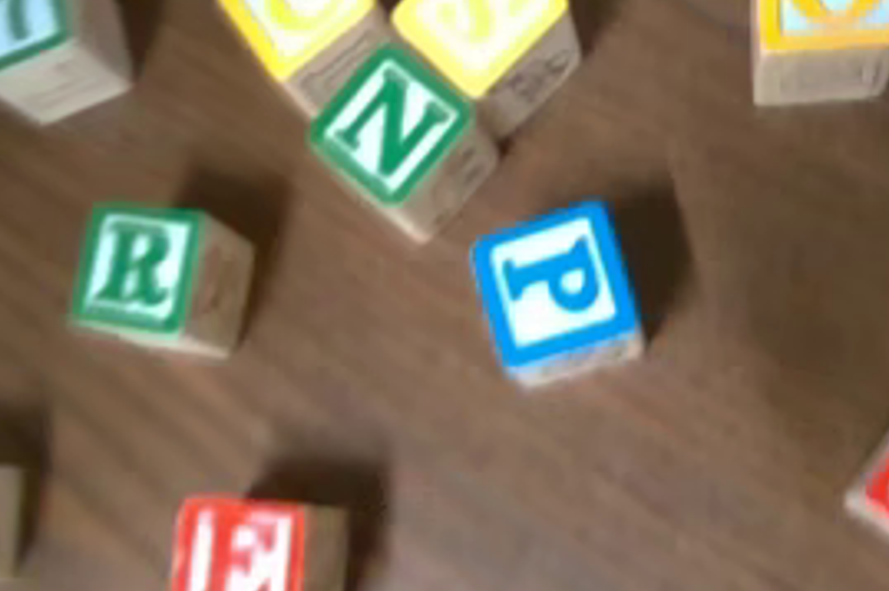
Hey, how wide's the blue block at [563, 312]? Reply in plain English.
From the image, the width of the blue block at [563, 312] is estimated at 2.9 cm.
Estimate the distance between the camera and the blue block at [563, 312]. Reply in plain English.
The blue block at [563, 312] has a depth from the camera of 22.6 cm.
